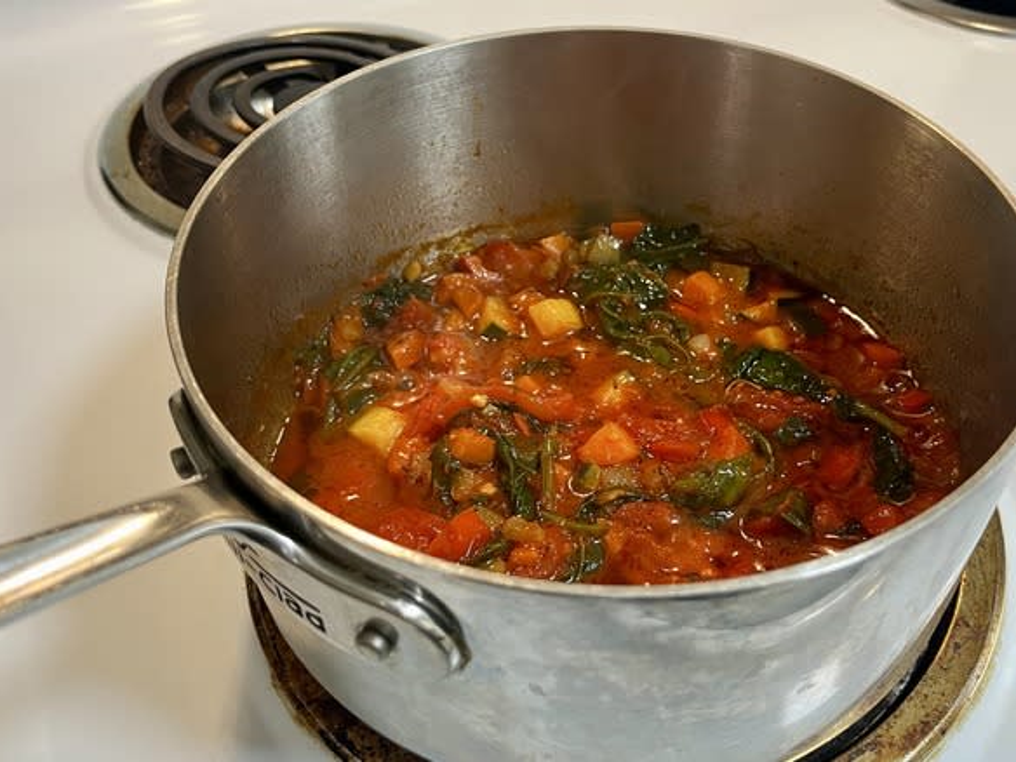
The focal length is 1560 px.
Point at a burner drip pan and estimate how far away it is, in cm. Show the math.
Pixel: (221, 108)
Edges: (106, 181), (371, 28)
Size in the image = sqrt((371 - 106)^2 + (181 - 28)^2) = 306 px
True size ≈ 10.7 cm
Distance = focal length * true size / size in the image = 1560 * 10.7 / 306 = 54.5 cm
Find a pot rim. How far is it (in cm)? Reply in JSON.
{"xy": [597, 590], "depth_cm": 31.8}
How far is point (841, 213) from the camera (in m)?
0.509
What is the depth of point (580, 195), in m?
0.535
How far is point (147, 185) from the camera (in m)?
0.523
